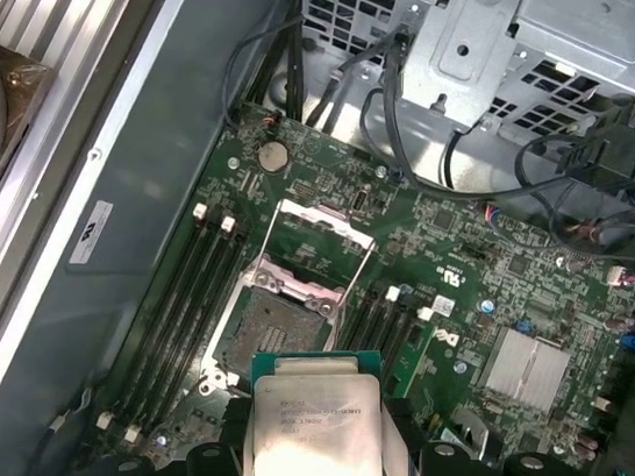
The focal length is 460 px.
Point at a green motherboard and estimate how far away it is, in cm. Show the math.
Position in the image: (447, 297)
Endpoints: (162, 263), (592, 455)
Span in pixels = sqrt((592 - 162)^2 + (455 - 263)^2) = 471 px
Real span: about 30.9 cm
Depth = focal length * real span / span in pixels = 460 * 30.9 / 471 = 30.2 cm
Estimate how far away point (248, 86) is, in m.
0.331
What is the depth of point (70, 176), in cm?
16.7
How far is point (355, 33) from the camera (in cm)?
30.0
